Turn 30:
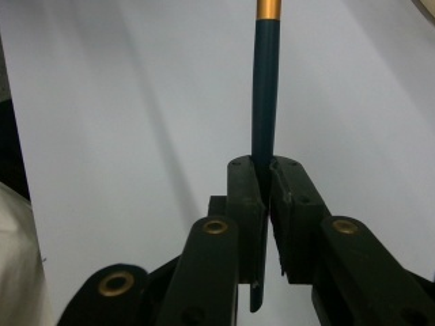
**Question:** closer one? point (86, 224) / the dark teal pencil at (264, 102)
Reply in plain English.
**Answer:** The dark teal pencil at (264, 102), I think.

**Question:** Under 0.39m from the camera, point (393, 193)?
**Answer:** yes

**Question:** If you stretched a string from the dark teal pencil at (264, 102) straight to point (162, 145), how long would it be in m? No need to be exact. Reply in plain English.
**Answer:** Just about 0.12m.

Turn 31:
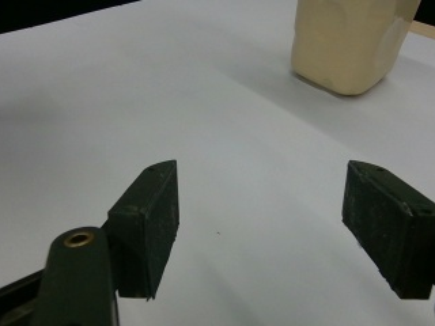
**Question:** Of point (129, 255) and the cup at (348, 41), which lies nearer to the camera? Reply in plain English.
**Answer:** Point (129, 255) sits closer.

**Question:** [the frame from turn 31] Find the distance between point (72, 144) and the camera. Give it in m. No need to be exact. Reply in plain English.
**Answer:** Looks like 0.24m.

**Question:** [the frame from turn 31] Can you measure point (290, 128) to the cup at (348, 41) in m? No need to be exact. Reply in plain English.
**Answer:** Close to 0.08m.

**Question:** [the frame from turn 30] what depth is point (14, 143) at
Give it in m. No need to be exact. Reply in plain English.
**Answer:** It's 0.30m away.

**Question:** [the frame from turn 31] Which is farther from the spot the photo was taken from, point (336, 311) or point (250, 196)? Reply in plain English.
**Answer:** It's point (250, 196).

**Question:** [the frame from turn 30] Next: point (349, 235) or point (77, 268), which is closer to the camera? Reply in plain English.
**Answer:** Going with point (349, 235).

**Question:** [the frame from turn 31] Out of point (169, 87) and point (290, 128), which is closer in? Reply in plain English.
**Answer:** Point (290, 128) is closest.

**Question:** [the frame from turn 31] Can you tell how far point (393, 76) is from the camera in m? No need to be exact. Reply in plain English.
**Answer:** 0.29m or so.

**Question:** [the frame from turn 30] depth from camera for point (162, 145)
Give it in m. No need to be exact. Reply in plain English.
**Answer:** 0.19m.

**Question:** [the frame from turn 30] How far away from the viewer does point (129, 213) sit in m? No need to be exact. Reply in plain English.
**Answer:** That's 0.18m.

